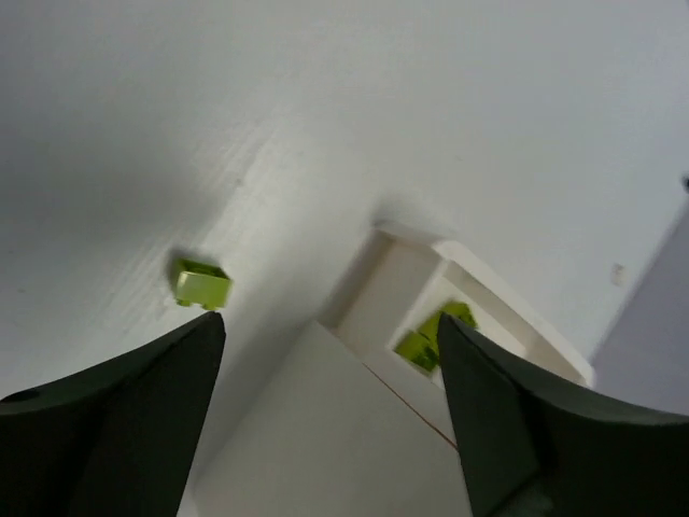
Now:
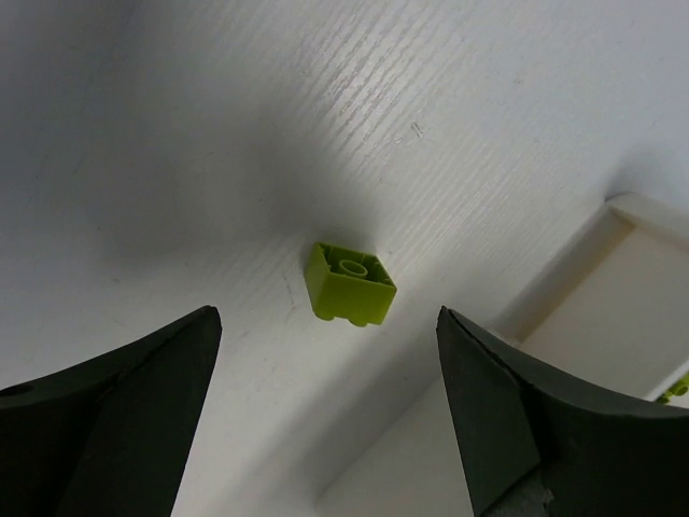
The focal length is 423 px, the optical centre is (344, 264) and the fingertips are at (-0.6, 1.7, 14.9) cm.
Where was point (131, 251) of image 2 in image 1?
[32, 268]
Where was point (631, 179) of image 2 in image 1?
[387, 212]
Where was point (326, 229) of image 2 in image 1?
[185, 250]
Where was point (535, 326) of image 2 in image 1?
[344, 317]
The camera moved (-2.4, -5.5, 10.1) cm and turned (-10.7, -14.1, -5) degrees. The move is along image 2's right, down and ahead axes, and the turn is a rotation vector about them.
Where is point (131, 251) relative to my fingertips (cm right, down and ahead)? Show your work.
Match in image 1: (32, 268)
Lens distortion: small
With the camera's turn undone = (32, 268) rotated by (10.7, 14.1, 5) degrees = (170, 173)
Shift in y = 173 - 251 = -78 px
Pixels from centre = 173 - 264 = -91 px
Depth = (focal length * move down - pixels from centre * move ahead) / shift = (423 * (-5.5) - (-91) * 10.1) / (-78) = (-2326.5 - (-919.1)) / (-78) = -1407.4 / (-78) = 18.0 cm
Right of the camera = (x - centre x) * depth / focal length = (131 - 344) * 18.0 / 423 = -9.1 cm
Down from the camera = (y - centre y) * depth / focal length = (251 - 264) * 18.0 / 423 = -0.6 cm
From the fingertips = (right, down, depth) - fingertips = (-9.1, -0.6, 18.0) - (-0.6, 1.7, 14.9) = (-8.5, -2.3, 3.1) cm
Is that point where the fingertips would close? no
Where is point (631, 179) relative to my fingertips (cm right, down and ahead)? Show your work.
Match in image 1: (387, 212)
Lens distortion: small
With the camera's turn undone = (387, 212) rotated by (10.7, 14.1, 5) degrees = (510, 132)
Shift in x = 510 - 631 = -121 px
Pixels from centre = 510 - 344 = 166 px
Depth = (focal length * move right - pixels from centre * move ahead) / shift = (423 * (-2.4) - 166 * 10.1) / (-121) = (-1015.2 - 1676.6) / (-121) = -2691.8 / (-121) = 22.2 cm
Right of the camera: about 15.2 cm
Down from the camera: about -4.6 cm
From the fingertips = (right, down, depth) - fingertips = (15.2, -4.6, 22.2) - (-0.6, 1.7, 14.9) = (15.8, -6.3, 7.3) cm
Is that point where the fingertips would close? no
